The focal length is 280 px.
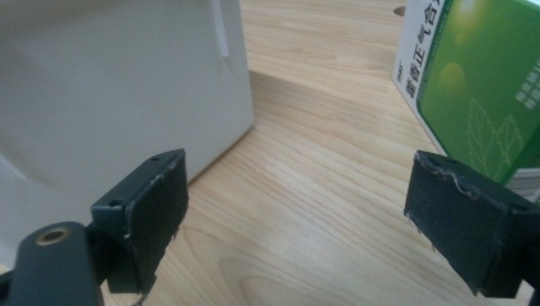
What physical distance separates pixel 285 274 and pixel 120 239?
89mm

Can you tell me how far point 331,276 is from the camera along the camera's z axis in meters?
0.129

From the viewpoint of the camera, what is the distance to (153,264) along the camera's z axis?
0.073 m

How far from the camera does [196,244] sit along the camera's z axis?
148 millimetres

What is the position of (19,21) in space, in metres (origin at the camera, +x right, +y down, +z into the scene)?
(-0.077, -0.040, 0.085)

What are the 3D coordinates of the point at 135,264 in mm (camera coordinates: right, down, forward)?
(-32, 26, 65)

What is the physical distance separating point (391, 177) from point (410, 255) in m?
0.049

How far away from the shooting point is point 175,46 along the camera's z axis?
0.130m

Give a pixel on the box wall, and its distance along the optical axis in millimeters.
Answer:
[115,89], 116 millimeters

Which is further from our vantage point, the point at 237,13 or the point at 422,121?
the point at 422,121

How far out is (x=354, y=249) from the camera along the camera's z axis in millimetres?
137

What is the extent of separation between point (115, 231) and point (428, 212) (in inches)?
3.41

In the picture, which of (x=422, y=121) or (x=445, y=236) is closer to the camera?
(x=445, y=236)

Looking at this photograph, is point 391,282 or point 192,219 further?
point 192,219

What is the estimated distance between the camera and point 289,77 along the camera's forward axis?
0.266m

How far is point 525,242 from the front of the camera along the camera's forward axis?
0.199ft

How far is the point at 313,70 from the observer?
0.271 m

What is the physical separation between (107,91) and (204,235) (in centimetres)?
8.6
